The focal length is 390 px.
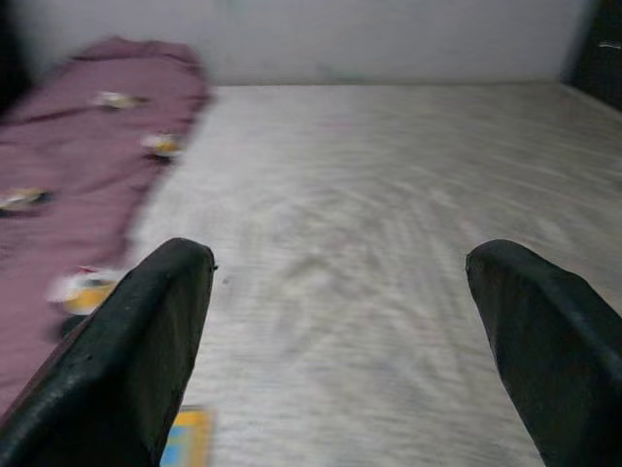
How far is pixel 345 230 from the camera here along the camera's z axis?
68.9cm

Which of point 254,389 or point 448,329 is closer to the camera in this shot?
point 254,389

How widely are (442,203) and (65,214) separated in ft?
2.219

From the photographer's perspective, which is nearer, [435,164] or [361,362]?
[361,362]

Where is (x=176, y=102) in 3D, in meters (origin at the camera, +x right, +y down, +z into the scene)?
(-0.373, -0.350, 1.093)

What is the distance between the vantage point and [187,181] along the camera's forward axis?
0.828m

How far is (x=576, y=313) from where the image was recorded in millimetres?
67

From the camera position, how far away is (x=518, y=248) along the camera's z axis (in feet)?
0.300

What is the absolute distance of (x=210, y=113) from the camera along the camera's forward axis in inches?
44.62

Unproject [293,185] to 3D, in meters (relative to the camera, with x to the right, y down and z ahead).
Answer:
(-0.036, -0.091, 0.812)

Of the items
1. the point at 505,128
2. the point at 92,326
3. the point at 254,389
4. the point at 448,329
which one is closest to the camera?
the point at 92,326

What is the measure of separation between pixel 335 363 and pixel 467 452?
0.163 meters

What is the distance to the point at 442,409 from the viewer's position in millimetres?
430

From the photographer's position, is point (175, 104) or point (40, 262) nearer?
point (40, 262)

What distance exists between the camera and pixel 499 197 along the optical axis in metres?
0.780

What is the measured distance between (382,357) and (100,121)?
35.71 inches

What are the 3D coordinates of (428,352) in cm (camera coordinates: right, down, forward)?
(14.3, 15.1, 48.8)

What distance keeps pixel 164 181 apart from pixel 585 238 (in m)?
0.798

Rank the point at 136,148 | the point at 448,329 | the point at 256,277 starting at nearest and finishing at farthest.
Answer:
1. the point at 448,329
2. the point at 256,277
3. the point at 136,148

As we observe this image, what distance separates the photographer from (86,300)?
1.765ft

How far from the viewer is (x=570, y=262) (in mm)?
628

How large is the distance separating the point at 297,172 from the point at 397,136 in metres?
0.314

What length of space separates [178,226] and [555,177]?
2.557 ft
